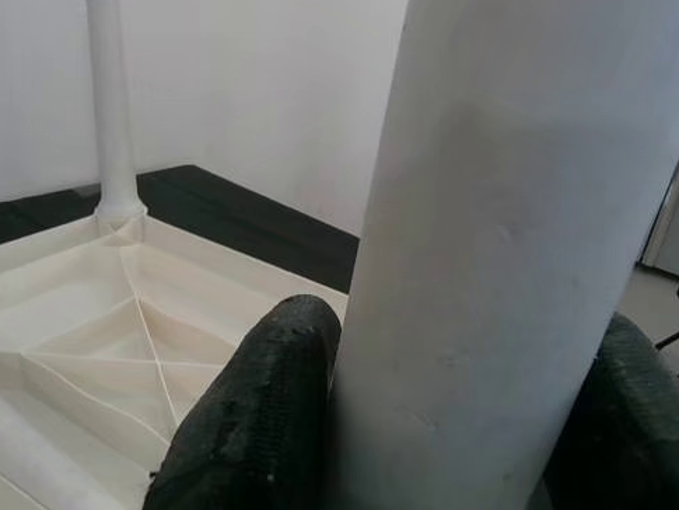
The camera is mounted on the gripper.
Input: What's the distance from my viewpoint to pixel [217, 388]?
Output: Around 2.8in.
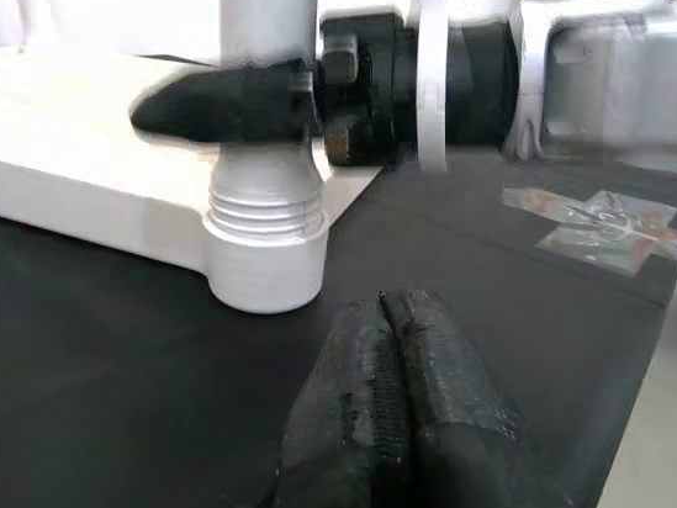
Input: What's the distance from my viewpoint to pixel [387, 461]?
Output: Around 2.4in.
